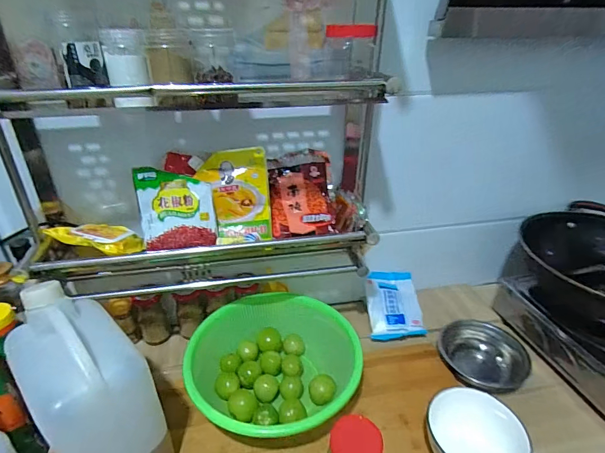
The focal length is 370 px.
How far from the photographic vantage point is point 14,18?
0.519 metres

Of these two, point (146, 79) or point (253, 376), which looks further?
point (253, 376)

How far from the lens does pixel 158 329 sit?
2.514 feet

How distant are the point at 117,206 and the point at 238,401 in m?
0.407

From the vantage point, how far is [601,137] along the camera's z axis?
4.187 ft

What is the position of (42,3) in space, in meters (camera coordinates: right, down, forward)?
(-0.367, -0.315, 0.518)

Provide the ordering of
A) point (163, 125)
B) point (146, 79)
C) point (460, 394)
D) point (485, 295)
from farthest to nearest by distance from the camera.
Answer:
point (485, 295)
point (163, 125)
point (460, 394)
point (146, 79)

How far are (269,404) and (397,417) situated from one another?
0.706 ft

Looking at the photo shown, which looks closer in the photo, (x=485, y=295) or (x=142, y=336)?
(x=142, y=336)

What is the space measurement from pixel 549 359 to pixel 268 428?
561 mm

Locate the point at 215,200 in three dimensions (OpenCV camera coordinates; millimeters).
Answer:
(-147, -43, 621)

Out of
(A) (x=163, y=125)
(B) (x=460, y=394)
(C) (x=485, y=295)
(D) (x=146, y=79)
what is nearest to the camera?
(D) (x=146, y=79)

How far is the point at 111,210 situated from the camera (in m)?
0.673

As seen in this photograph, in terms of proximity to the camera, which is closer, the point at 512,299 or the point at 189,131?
the point at 189,131

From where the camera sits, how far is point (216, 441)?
58.8cm

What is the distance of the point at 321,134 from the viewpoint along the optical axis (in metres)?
0.680

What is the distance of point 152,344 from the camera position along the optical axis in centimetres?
77.1

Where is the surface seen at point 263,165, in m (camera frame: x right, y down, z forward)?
(-0.066, -0.104, 0.625)

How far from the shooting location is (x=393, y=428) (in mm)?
599

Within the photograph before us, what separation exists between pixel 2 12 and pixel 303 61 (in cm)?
43.3

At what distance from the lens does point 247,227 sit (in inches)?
25.47

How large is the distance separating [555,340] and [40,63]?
1003 mm

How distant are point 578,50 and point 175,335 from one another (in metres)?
1.593
